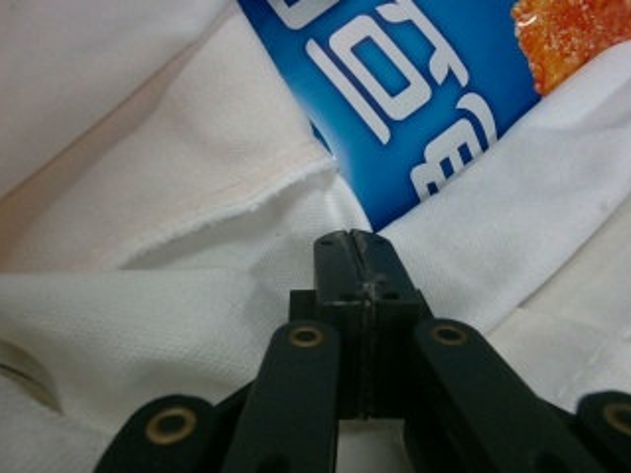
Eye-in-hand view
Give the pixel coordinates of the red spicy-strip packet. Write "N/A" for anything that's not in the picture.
N/A
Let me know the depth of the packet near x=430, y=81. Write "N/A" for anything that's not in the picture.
12.5 centimetres
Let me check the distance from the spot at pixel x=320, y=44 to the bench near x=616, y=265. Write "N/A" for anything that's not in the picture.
N/A
